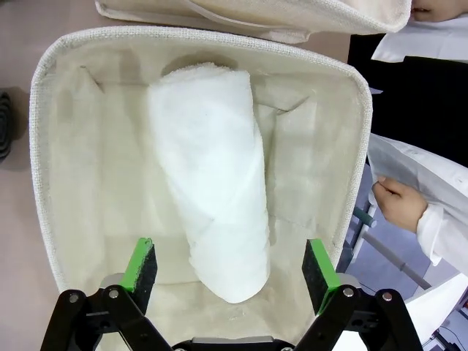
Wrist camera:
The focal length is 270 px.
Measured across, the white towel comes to 0.077 meters.
